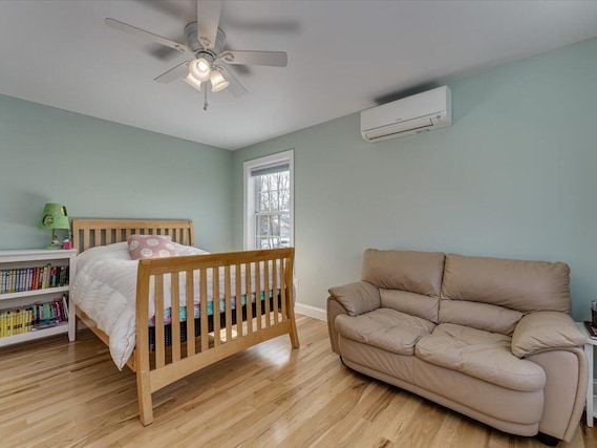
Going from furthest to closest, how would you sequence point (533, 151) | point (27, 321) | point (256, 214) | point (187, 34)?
1. point (256, 214)
2. point (27, 321)
3. point (533, 151)
4. point (187, 34)

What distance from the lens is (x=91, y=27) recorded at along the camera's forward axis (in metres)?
1.74

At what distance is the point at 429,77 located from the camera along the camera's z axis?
236cm

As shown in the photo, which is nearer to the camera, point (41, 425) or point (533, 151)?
point (41, 425)

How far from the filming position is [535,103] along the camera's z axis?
2.09m

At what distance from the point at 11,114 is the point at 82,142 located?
0.57 metres

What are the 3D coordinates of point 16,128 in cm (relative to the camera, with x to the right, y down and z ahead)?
(-274, -93, 267)

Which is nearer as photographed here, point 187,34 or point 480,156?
point 187,34

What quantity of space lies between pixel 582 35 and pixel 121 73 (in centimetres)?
335

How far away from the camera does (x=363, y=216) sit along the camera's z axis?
3.02 metres

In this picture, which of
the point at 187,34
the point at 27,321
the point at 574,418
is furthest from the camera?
the point at 27,321

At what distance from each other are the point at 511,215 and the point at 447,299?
81cm

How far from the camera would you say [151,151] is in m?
3.60

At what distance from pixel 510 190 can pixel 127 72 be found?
3.18m

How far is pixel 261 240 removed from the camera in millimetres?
4297

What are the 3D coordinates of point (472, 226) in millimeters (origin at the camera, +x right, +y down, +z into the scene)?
(1447, 17, 2341)

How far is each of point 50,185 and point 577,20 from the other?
4500 millimetres

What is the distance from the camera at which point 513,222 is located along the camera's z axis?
2163mm

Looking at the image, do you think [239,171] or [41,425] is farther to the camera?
[239,171]

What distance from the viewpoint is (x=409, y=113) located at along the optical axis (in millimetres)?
2428

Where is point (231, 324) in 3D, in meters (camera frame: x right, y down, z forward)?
(-0.52, 0.77, 2.14)

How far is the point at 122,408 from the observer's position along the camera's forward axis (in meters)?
1.73

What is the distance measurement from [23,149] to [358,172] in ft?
11.1
